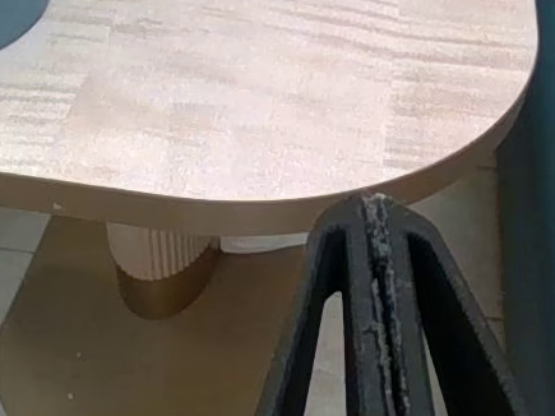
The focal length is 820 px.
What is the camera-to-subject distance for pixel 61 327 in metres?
1.027

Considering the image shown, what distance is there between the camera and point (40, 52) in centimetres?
41.6

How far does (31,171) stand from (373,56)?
181mm

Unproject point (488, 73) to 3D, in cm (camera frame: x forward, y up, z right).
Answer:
(41.6, 6.7, 10.6)

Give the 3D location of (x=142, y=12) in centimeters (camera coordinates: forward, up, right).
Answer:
(44.7, 10.4, -7.1)

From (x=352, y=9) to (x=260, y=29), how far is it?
54 millimetres

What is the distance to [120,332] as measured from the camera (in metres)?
1.020

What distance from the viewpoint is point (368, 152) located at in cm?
36.9

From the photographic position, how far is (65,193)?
0.356m

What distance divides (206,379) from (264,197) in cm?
66.4

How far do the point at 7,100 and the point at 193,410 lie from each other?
2.052 feet

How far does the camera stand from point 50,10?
0.442 meters

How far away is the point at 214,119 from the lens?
385 millimetres

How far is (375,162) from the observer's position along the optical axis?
36.4 cm

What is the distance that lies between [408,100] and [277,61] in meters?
0.070

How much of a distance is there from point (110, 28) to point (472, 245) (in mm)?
838

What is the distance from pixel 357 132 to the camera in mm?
380

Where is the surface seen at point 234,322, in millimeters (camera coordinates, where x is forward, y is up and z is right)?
(1026, -144, -53)
